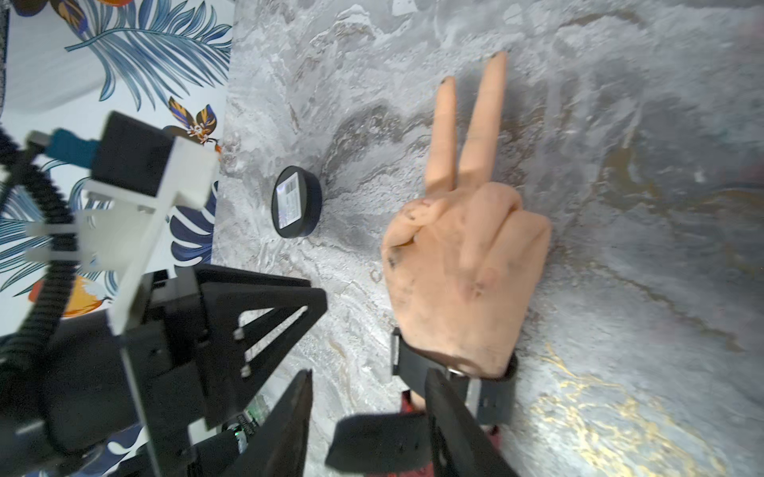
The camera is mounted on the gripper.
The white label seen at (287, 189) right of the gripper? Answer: no
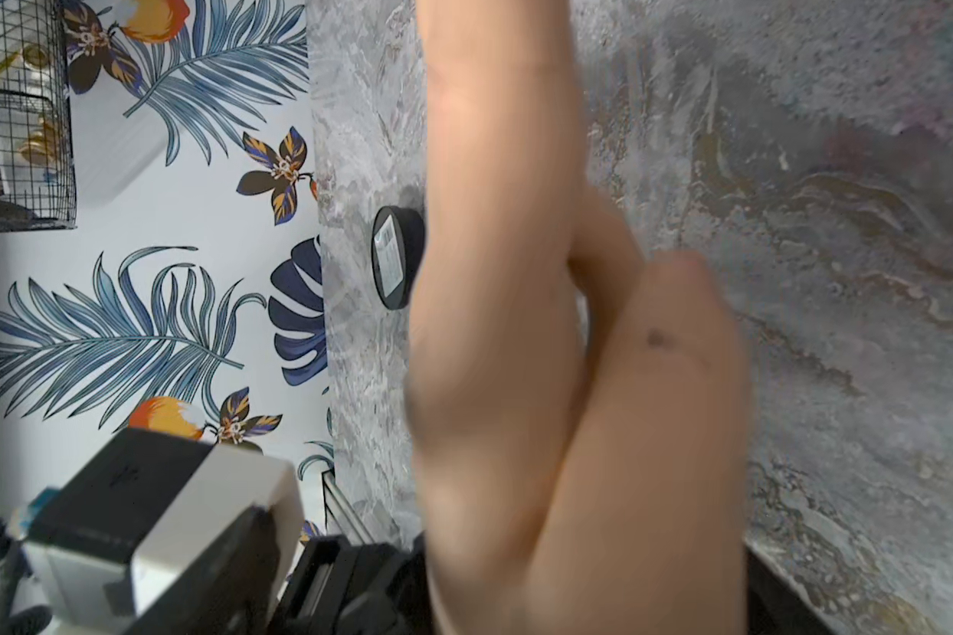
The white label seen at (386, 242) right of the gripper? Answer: no
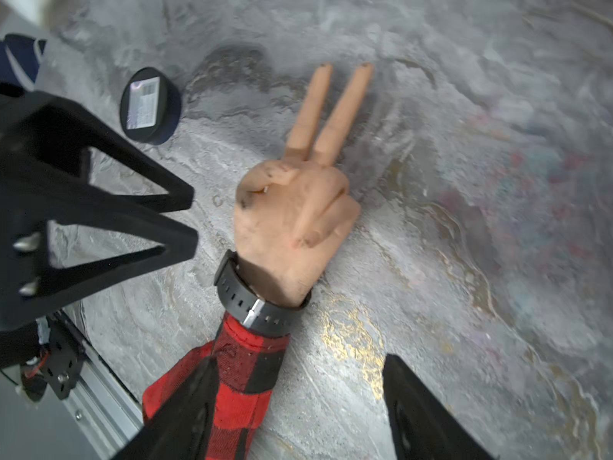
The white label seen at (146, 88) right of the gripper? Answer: no
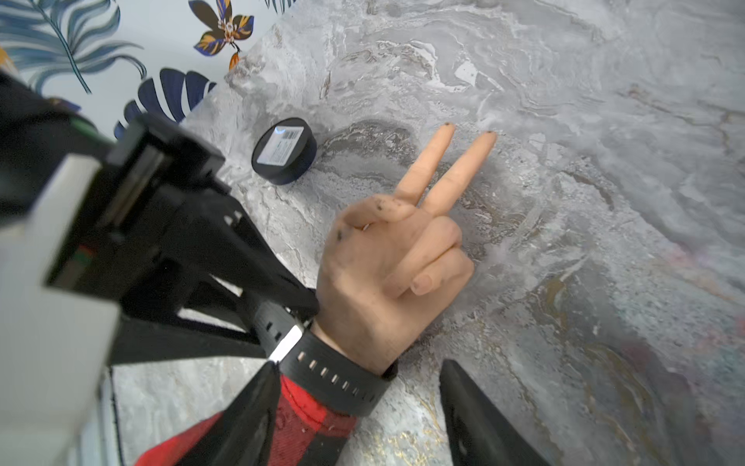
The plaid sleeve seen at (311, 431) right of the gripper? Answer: no
